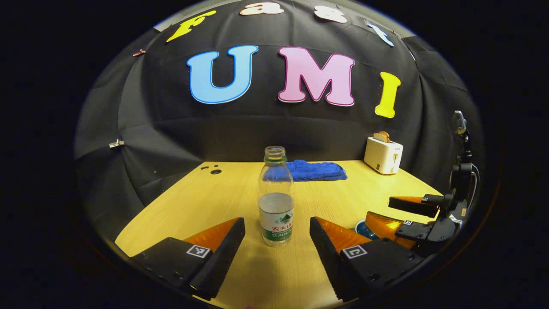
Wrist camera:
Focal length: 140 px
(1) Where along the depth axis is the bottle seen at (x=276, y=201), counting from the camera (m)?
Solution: 0.185 metres
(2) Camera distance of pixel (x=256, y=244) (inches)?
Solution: 9.3 inches
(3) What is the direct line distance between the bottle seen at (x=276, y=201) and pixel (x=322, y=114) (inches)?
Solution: 20.5 inches
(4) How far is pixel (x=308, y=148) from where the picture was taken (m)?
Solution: 0.640 metres
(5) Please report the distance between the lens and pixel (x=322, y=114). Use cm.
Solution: 56.4 centimetres
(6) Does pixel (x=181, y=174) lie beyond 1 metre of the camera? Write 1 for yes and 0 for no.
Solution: 0
